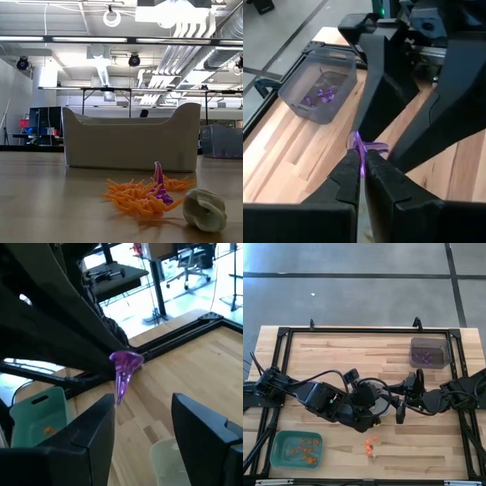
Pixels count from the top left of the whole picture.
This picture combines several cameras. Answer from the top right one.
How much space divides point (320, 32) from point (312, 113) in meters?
0.418

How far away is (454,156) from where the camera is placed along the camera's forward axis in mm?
455

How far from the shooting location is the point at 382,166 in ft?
0.280

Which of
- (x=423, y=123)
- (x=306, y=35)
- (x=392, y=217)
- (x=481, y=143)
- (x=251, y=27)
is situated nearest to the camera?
(x=392, y=217)

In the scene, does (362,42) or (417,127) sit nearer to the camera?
(417,127)

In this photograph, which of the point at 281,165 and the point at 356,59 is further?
the point at 356,59

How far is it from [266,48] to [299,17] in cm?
61.5

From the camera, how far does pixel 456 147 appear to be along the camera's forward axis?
1.526 feet

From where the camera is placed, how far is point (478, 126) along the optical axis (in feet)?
0.423

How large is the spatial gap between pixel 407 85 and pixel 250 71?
2.454 m

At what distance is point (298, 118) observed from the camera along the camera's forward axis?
580 millimetres

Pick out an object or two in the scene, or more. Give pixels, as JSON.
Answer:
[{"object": "small purple Halloween decoration", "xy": [360, 146]}]

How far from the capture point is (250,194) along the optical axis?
469 mm

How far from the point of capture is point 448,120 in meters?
0.117

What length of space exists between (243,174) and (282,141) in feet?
0.399

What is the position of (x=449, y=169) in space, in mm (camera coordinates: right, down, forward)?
(164, 94, 441)

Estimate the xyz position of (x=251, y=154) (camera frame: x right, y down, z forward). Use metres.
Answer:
(-0.289, 0.084, 0.533)

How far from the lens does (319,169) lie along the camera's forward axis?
1.580 feet
